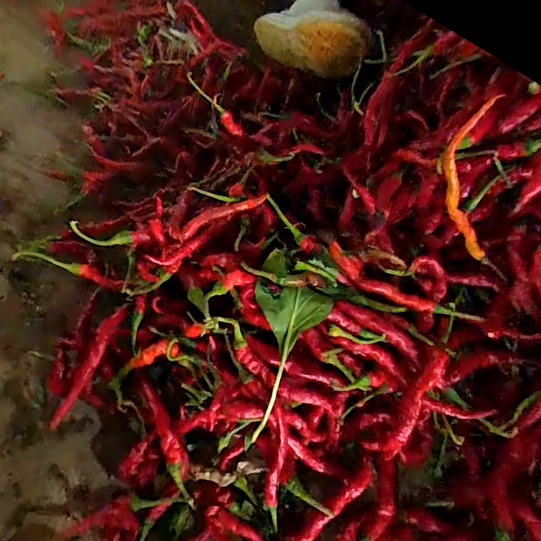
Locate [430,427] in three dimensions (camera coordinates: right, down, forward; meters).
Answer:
(0.136, 0.134, 0.343)

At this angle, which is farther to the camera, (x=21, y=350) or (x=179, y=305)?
(x=21, y=350)

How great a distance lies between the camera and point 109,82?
0.615 m

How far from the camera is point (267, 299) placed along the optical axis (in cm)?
30.7

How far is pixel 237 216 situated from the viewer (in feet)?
1.176

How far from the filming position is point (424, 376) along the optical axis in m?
0.303

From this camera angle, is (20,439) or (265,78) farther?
(265,78)

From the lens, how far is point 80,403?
1.219ft

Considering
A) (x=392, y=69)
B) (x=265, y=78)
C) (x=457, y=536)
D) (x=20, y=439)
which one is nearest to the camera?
(x=457, y=536)

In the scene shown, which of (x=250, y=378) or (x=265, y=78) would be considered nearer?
(x=250, y=378)

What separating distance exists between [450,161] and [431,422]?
0.723ft

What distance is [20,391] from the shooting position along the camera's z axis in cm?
38.4

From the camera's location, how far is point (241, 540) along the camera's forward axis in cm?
31.2

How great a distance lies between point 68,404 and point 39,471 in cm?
5.8

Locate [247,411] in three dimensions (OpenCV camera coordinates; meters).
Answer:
(-0.017, 0.105, 0.300)

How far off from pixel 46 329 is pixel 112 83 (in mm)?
397

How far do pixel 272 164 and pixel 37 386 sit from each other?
31.9cm

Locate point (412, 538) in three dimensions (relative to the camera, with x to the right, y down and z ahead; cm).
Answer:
(11.1, 21.0, 31.5)

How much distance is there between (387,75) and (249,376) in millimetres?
321

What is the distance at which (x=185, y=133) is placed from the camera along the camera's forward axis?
49.8cm

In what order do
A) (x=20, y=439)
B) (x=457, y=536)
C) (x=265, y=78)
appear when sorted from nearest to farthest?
(x=457, y=536)
(x=20, y=439)
(x=265, y=78)

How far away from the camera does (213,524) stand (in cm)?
31.7

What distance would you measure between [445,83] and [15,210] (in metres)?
0.524
